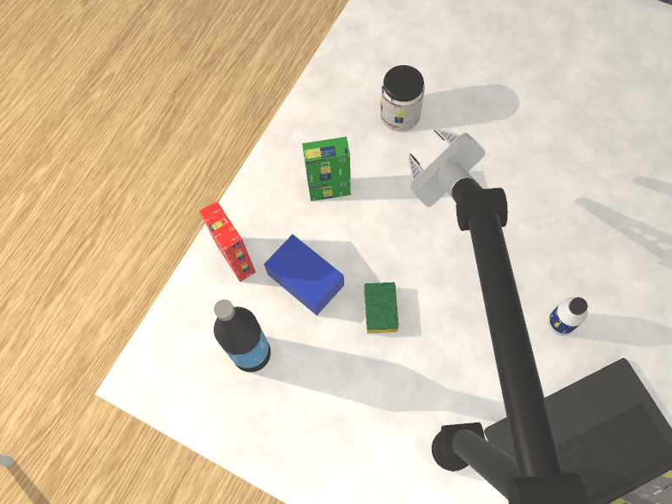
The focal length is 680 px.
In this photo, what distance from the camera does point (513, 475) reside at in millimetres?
734

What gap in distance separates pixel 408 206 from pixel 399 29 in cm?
45.9

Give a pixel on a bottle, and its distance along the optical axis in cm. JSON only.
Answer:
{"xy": [241, 337], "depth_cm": 112.5}

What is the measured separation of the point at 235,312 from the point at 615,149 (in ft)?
3.000

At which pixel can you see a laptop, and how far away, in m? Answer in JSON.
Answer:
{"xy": [610, 440], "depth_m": 1.240}

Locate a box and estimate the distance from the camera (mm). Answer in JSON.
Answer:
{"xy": [328, 168], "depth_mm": 1326}

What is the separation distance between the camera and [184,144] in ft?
7.531

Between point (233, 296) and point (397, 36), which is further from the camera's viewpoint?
point (397, 36)

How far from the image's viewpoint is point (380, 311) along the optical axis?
4.340 feet

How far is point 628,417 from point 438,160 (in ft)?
1.967

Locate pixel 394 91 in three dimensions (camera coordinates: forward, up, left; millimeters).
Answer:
(1390, 327, -119)

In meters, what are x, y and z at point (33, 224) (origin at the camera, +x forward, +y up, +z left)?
(2.203, 0.089, 0.978)

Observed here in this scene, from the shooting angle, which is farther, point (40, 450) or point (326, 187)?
point (40, 450)

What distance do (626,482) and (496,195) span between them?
0.619 meters

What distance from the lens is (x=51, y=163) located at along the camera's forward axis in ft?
7.491

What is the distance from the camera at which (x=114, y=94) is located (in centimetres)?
237.7

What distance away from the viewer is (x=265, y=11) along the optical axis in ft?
8.171

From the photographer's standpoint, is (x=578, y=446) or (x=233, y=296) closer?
(x=578, y=446)

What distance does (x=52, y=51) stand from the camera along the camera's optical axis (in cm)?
245.2

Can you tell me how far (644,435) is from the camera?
1241mm
